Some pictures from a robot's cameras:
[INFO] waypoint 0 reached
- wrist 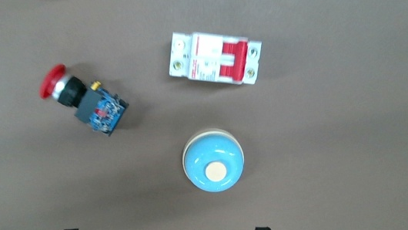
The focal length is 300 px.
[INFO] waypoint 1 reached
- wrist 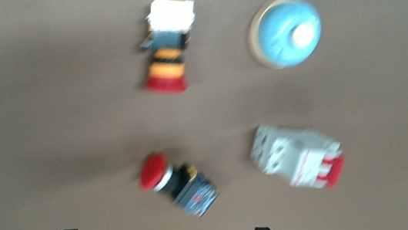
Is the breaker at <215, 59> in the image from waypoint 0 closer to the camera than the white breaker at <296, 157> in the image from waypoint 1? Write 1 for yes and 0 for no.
1
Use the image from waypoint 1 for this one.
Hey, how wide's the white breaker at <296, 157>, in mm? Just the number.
93
